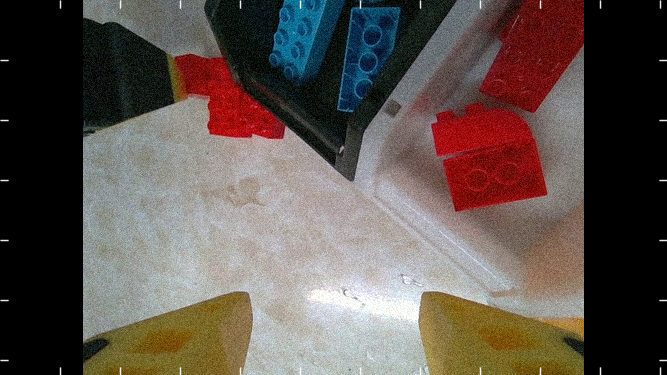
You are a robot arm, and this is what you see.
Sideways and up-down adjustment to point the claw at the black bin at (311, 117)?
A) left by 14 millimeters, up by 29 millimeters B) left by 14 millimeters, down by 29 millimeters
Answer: A
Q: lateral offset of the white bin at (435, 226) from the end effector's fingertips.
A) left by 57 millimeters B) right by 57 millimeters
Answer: B
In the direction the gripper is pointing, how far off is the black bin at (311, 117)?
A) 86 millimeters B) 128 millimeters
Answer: B
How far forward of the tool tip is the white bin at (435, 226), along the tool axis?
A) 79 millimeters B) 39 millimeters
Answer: A
